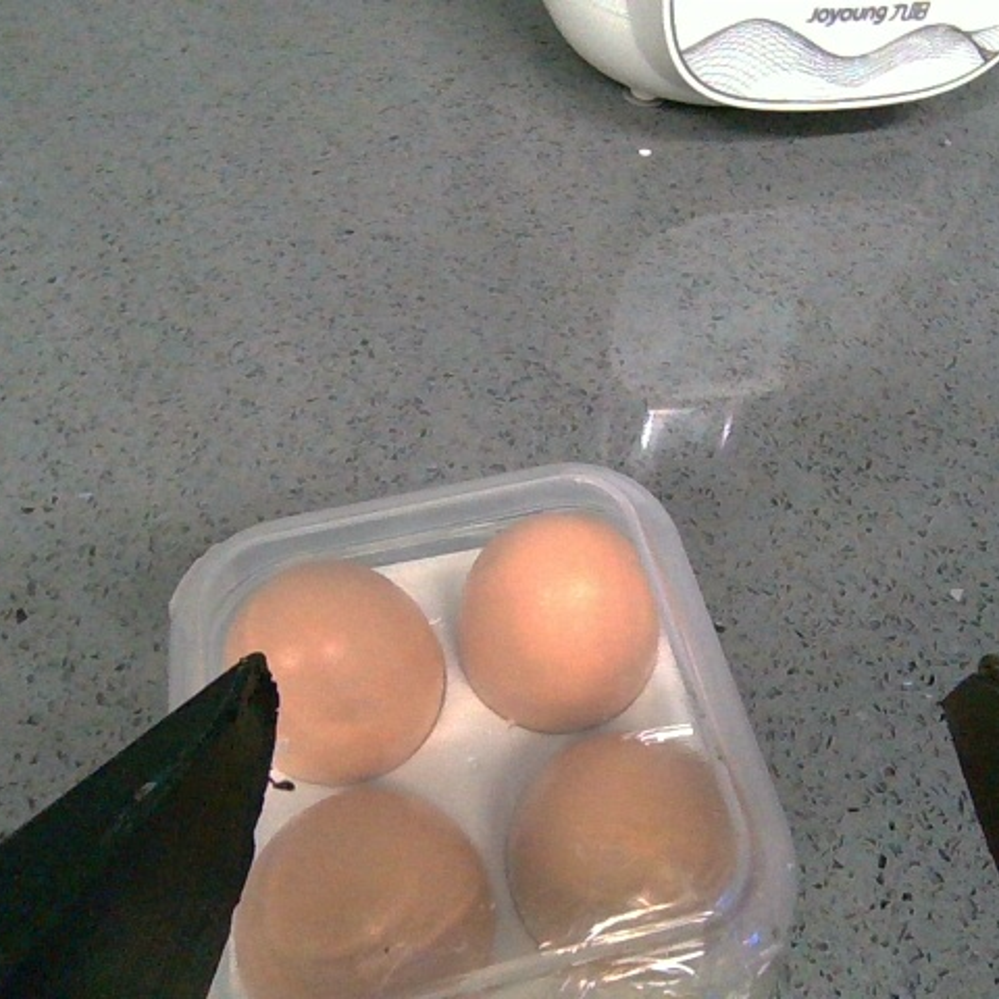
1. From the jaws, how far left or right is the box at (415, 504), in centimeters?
Roughly 3.1 cm to the left for the box at (415, 504).
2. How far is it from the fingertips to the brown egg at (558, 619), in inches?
It measures 1.9 in.
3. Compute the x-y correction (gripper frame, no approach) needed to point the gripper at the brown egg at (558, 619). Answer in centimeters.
The sideways and vertical offset from the gripper's axis to the brown egg at (558, 619) is 0.5 cm to the left and 2.3 cm down.
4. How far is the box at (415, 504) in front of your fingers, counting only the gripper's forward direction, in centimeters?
Roughly 5.7 cm ahead of the tips.
